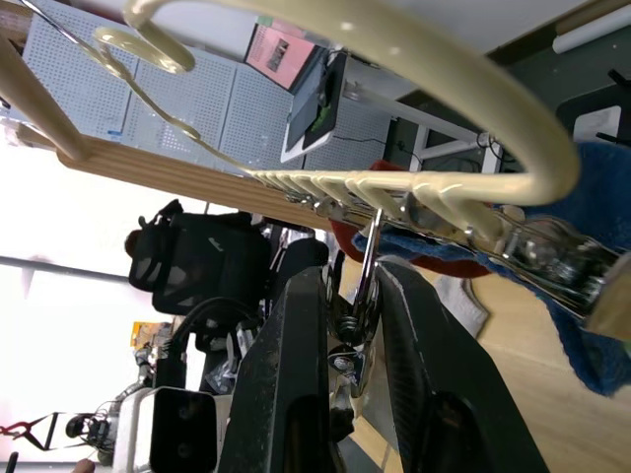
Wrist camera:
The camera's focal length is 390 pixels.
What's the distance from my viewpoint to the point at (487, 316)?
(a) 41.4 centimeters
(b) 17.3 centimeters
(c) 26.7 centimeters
(a)
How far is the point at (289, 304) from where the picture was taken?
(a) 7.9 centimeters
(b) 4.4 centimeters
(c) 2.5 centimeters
(a)
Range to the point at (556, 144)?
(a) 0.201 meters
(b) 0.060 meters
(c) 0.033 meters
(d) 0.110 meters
(b)
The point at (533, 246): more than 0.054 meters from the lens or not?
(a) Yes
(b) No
(a)
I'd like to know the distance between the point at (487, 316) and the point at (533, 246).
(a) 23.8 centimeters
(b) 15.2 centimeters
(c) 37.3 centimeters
(c)
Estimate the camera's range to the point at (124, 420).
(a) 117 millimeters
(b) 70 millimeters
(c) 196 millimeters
(c)
